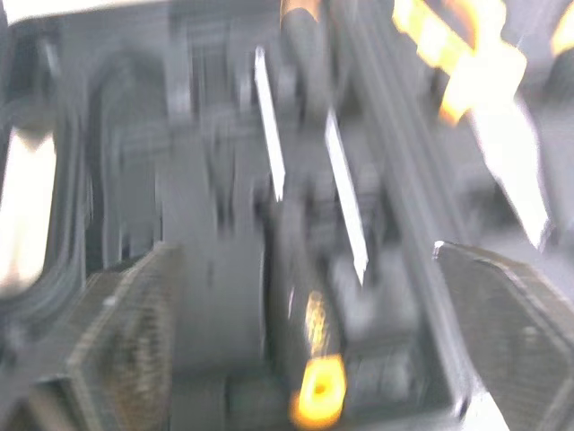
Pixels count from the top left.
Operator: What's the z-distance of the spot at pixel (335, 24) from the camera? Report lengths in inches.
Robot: 7.2 inches
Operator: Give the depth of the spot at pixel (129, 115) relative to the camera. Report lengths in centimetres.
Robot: 17.8 centimetres
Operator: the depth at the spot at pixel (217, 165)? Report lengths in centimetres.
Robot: 16.3 centimetres
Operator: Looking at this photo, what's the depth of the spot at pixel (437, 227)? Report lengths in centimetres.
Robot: 14.2 centimetres
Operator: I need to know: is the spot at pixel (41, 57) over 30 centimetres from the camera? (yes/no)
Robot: No
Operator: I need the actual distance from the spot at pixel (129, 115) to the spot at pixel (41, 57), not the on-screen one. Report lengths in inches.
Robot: 2.6 inches
